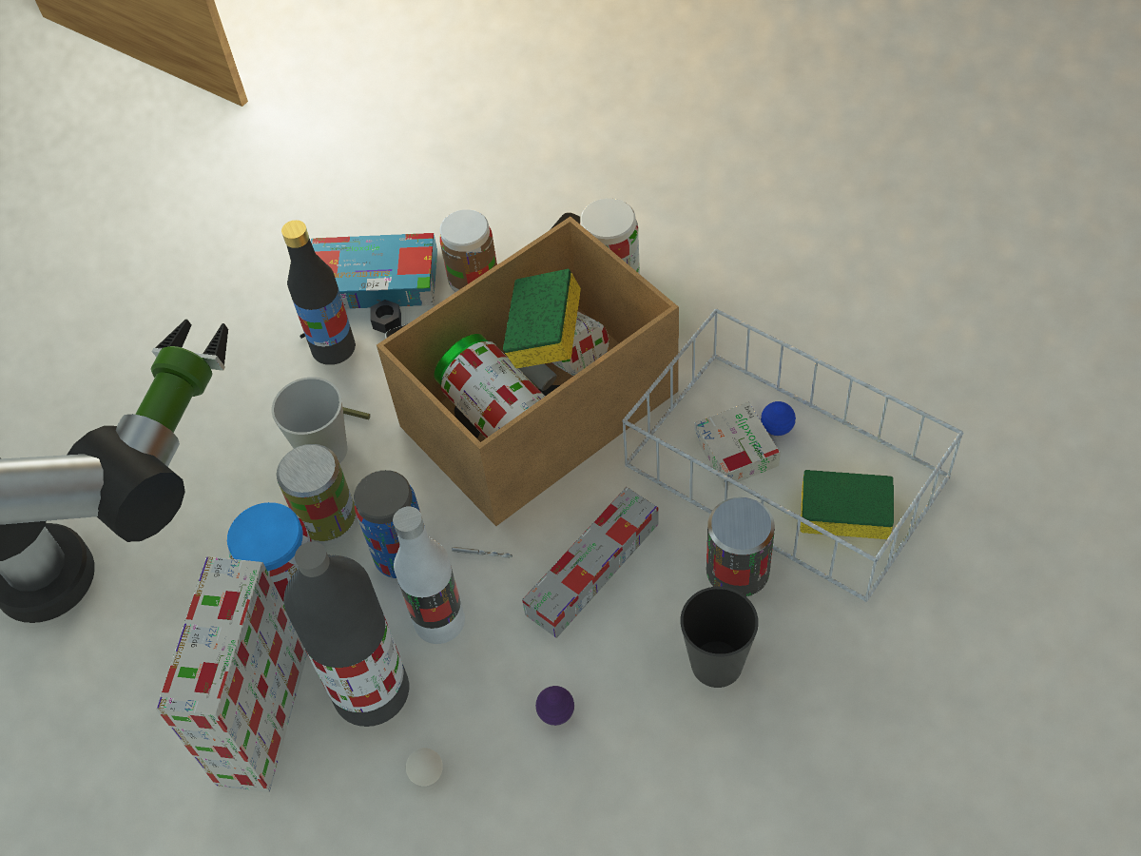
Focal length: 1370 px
the sponge located at (x=542, y=319) → the surface at (x=992, y=664) length	0.65m
the can located at (x=317, y=491) depth	1.58m
the can located at (x=317, y=491) distance from the box located at (x=590, y=562)	0.33m
Euclidean distance the surface at (x=844, y=412) to the surface at (x=46, y=570)	0.97m
the box located at (x=590, y=562) distance from viewpoint	1.58m
